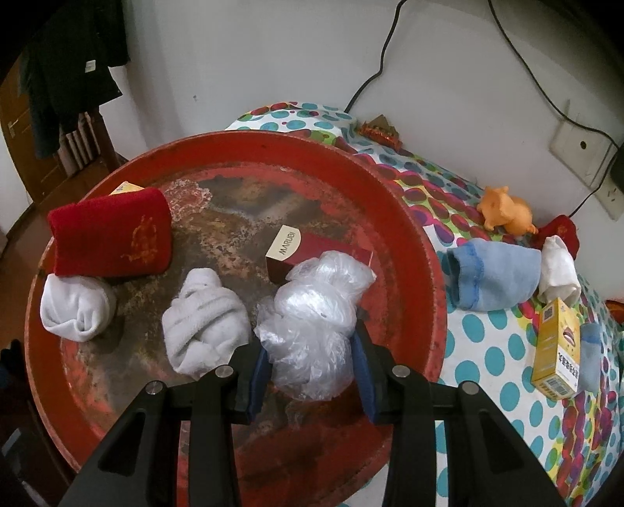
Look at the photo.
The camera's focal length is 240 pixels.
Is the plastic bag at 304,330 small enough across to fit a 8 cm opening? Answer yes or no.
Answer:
Yes.
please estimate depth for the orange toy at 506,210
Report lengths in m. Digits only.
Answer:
0.190
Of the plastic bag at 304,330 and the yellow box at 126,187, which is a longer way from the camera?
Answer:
yellow box
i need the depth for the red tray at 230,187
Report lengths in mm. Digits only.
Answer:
221
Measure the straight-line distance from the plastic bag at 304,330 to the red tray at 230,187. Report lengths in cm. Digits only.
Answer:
17.9
